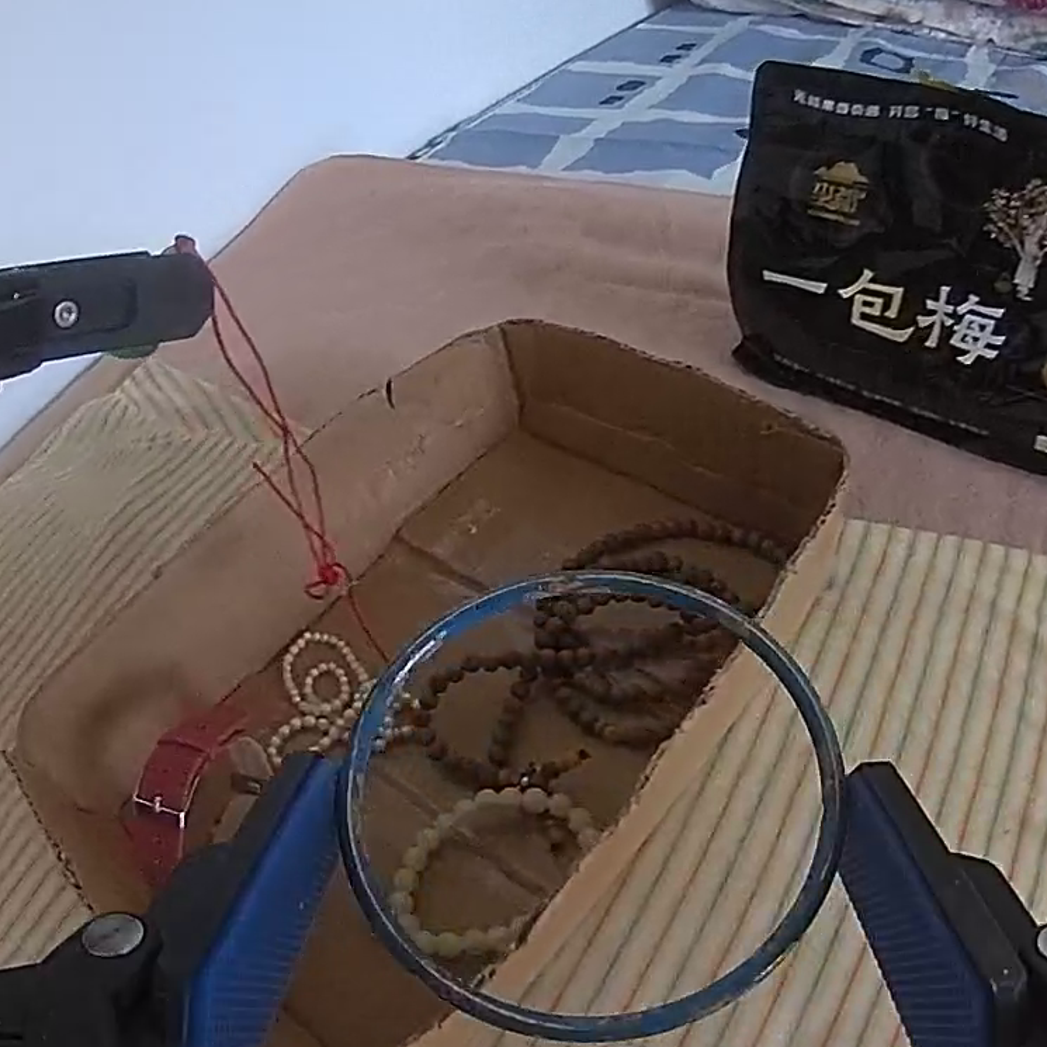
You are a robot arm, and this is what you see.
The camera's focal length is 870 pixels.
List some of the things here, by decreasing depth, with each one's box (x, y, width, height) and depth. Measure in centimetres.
- beige beaded bracelet: [266, 630, 104, 140]; 29.2 cm
- brown beaded necklace: [386, 517, 401, 273]; 28.7 cm
- beige beaded bracelet: [389, 788, 211, 170]; 23.4 cm
- red watch: [122, 700, 123, 190]; 21.4 cm

